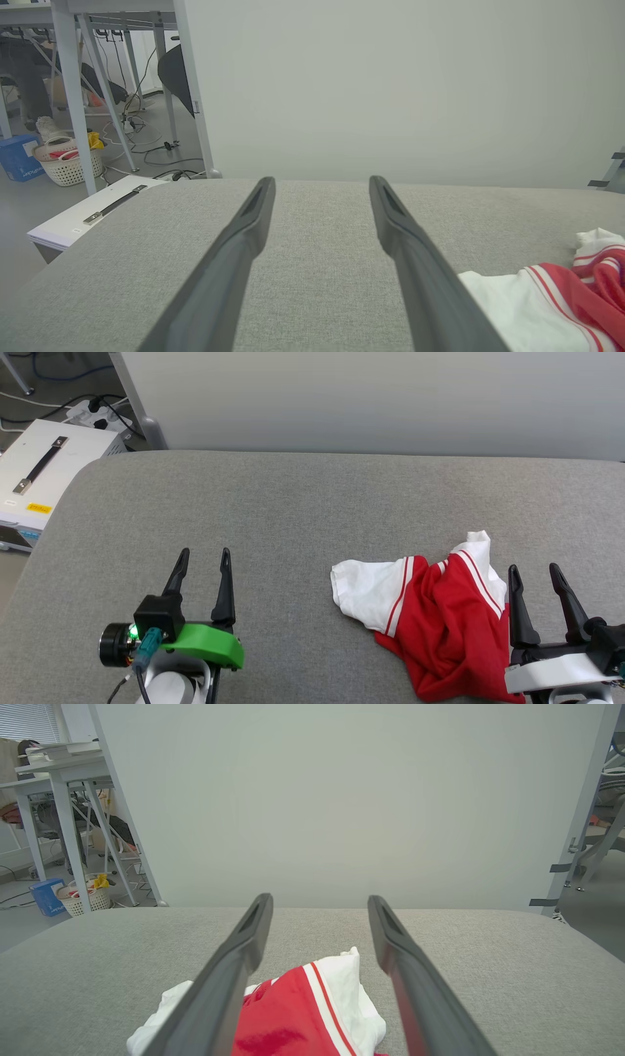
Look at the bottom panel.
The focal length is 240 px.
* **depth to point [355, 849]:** 63 centimeters
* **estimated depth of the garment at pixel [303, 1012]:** 20 centimeters
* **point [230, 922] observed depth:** 46 centimeters
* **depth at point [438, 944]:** 35 centimeters
